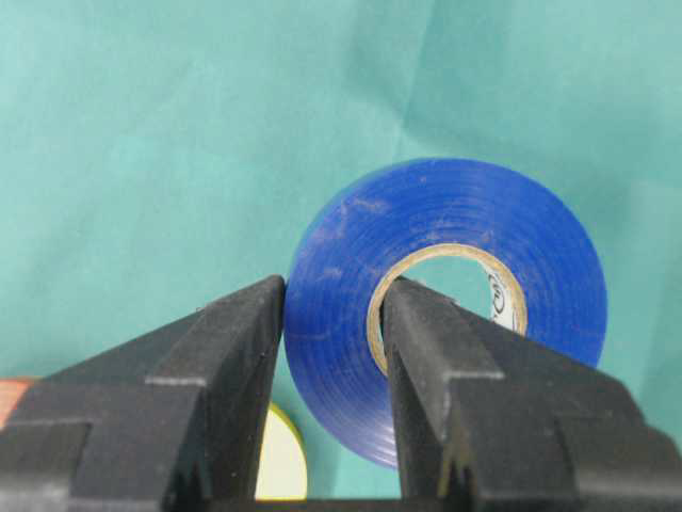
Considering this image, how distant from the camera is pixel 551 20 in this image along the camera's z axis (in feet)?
0.971

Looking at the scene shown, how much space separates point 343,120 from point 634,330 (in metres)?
0.160

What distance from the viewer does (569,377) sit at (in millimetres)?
88

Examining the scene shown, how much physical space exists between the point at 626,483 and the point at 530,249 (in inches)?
2.90

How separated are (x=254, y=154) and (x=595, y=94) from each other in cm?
15.0

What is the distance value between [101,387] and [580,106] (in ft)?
0.874

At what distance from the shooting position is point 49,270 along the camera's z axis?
0.292 metres

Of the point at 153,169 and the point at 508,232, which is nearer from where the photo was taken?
the point at 508,232

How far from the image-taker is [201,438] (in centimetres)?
9.0

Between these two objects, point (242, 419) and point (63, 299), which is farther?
point (63, 299)

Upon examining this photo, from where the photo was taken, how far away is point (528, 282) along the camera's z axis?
14.6cm

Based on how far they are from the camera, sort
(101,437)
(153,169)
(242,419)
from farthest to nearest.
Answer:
(153,169) → (242,419) → (101,437)

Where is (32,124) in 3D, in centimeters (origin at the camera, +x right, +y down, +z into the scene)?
(-12.7, -5.9, 28.7)

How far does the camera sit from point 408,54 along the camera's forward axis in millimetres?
294

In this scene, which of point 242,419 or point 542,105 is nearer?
point 242,419

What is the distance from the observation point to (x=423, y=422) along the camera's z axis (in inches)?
4.65

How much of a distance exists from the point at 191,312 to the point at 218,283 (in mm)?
17

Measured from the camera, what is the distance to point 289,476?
0.290 metres

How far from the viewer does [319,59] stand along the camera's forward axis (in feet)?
0.957

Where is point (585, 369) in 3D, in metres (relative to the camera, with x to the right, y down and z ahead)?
(0.033, 0.014, 0.091)

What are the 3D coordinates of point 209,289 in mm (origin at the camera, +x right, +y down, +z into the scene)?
(-55, 10, 297)

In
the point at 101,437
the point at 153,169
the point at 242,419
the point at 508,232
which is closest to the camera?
the point at 101,437

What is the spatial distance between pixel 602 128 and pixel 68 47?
22.9 centimetres
